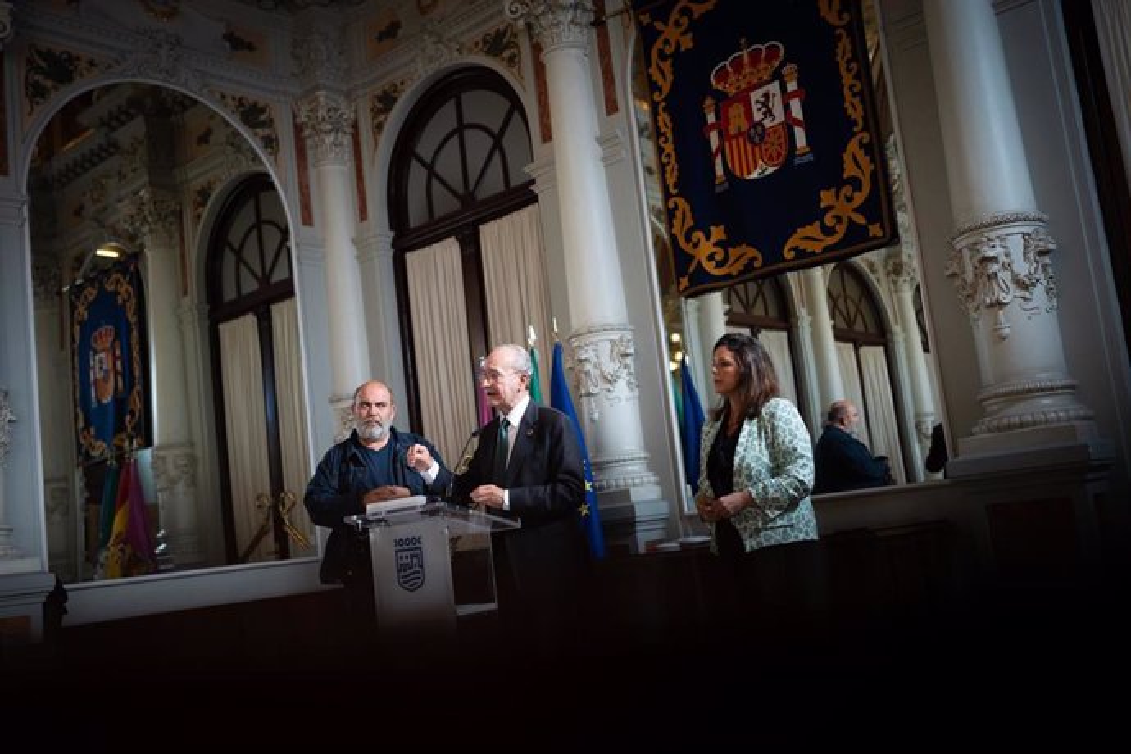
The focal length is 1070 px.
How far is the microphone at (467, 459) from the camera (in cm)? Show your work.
Edges: (478, 427), (447, 499)
Real size across the view ≈ 26.2 cm
Size in the image = sqrt((478 - 447)^2 + (499 - 427)^2) = 78 px
Depth = focal length * real size / size in the image = 1070 * 26.2 / 78 = 359.4 cm
